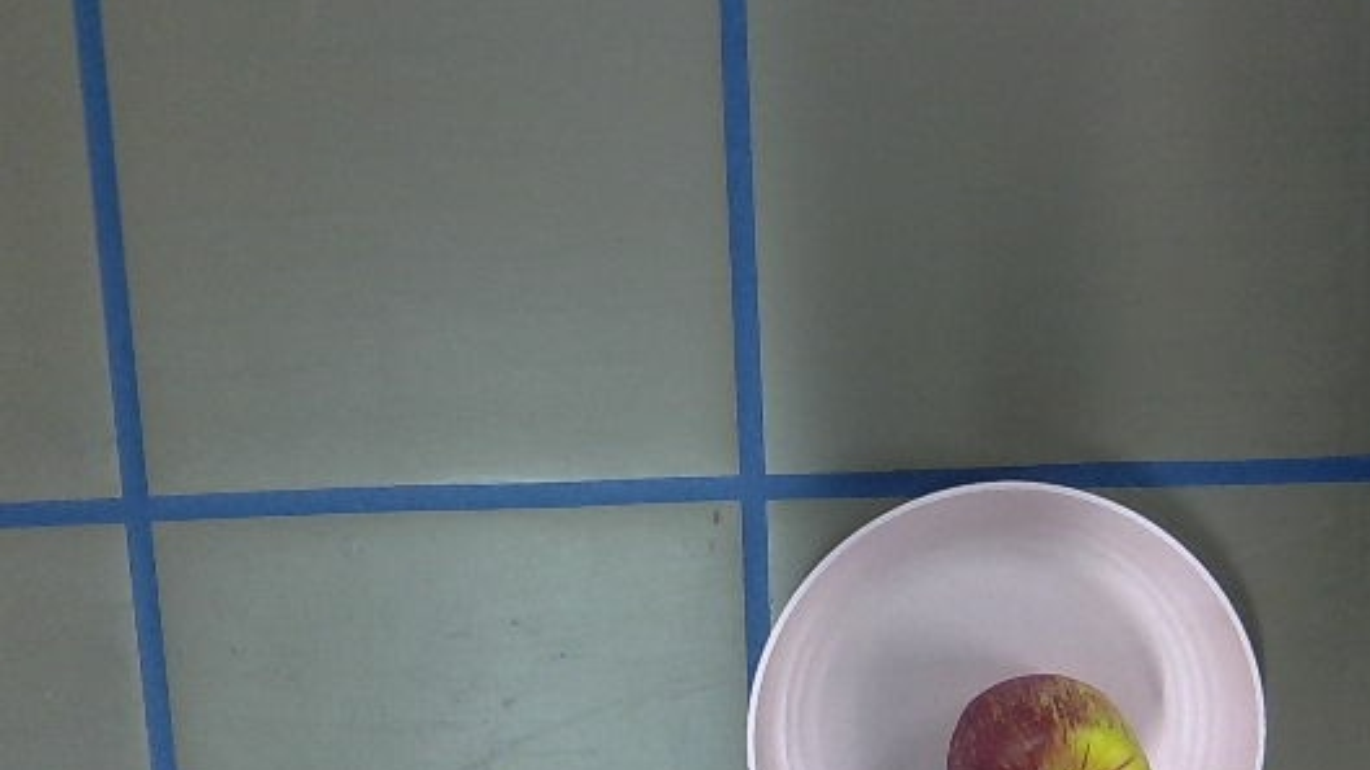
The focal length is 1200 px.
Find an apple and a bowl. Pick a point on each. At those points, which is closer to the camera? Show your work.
Apple: pixel (1046, 763), depth ~ 41.1 cm
Bowl: pixel (976, 587), depth ~ 46.9 cm
Depths: 41.1 < 46.9
Answer: apple
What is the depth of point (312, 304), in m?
0.456
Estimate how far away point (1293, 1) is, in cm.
45.0
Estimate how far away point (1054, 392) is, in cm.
46.7
